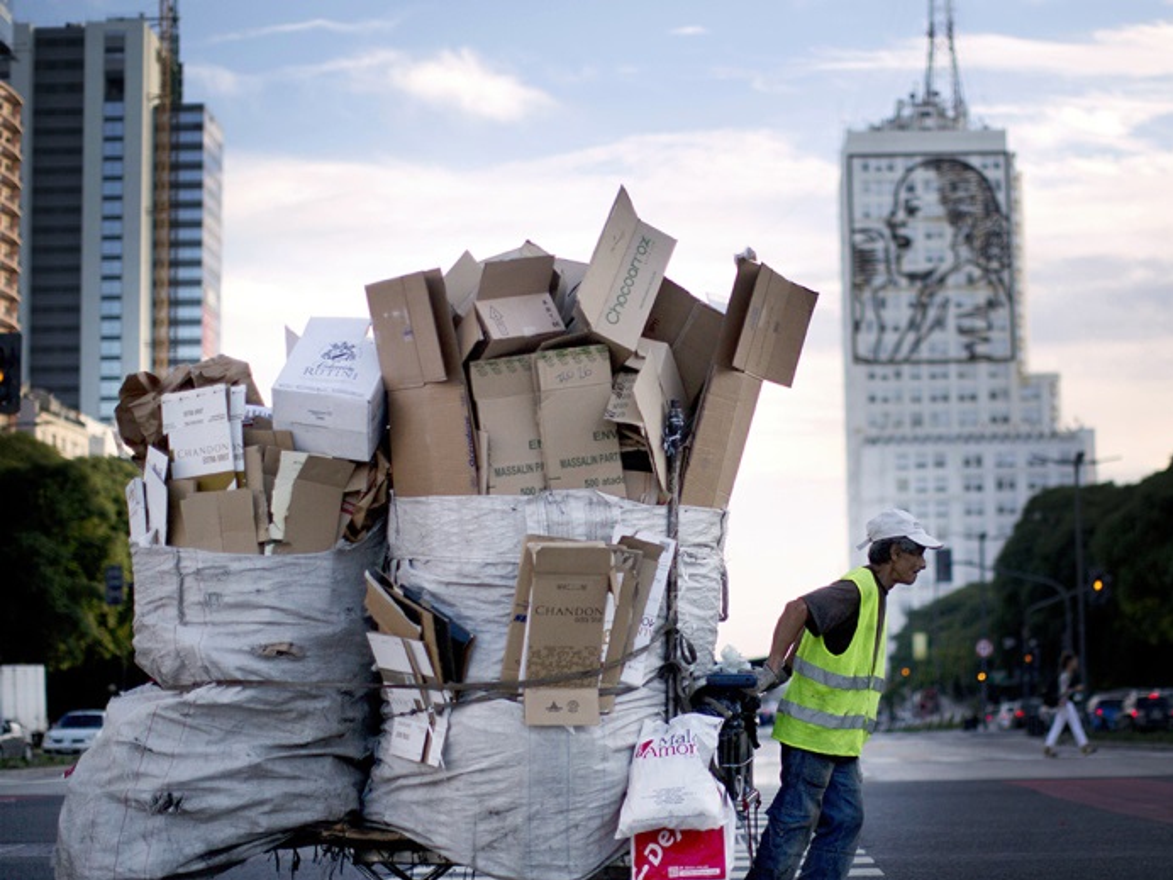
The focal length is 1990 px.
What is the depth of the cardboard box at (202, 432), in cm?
796.5
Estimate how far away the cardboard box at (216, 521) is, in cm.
778.9
